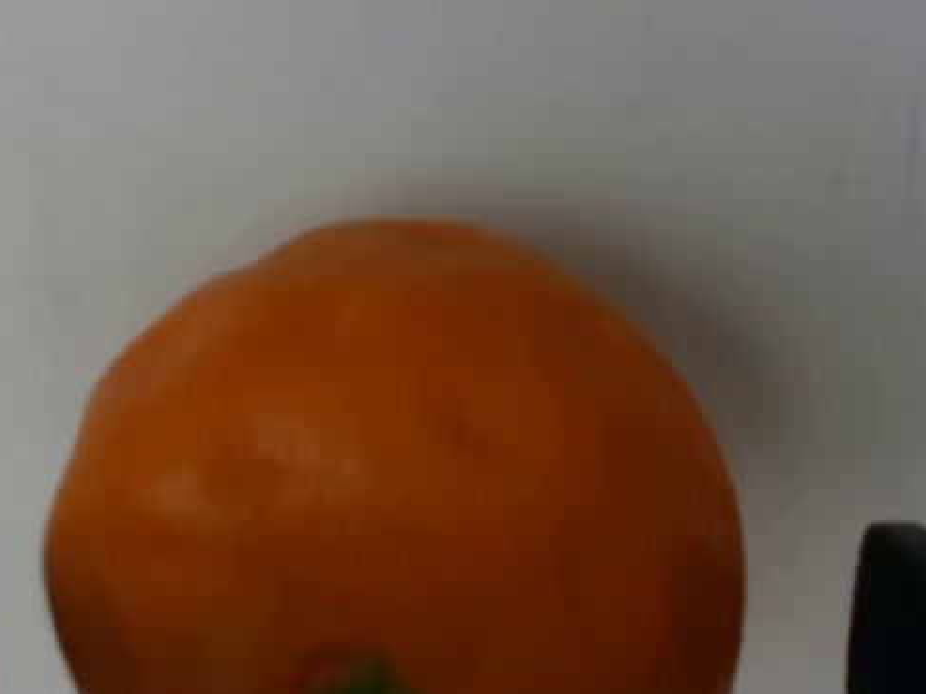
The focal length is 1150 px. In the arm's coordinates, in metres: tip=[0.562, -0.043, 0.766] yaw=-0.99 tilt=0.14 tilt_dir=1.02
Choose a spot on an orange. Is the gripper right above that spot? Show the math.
Orange: at (395, 499)
Spot straight below the gripper: (422, 595)
Offset right in the picture ≈ -0.002 m
Offset up in the picture ≈ 0.018 m
Picture right, in the arm's axes = (cos(yaw), sin(yaw)) = (cos(-0.99), sin(-0.99)) = (0.549, -0.836)
Picture up, in the arm's axes = (-sin(yaw), cos(yaw)) = (0.836, 0.549)
Move = offset right × picture right + offset up × picture up = -0.002 × (0.549, -0.836) + 0.018 × (0.836, 0.549) = (0.014, 0.012) m
New position = tip + move = (0.562, -0.043) + (0.014, 0.012) = (0.576, -0.031) m
Length of the move = √(0.014² + 0.012²) = 0.018 m
Lined up (within 0.02 m)? 0.018 < 0.02, so yes
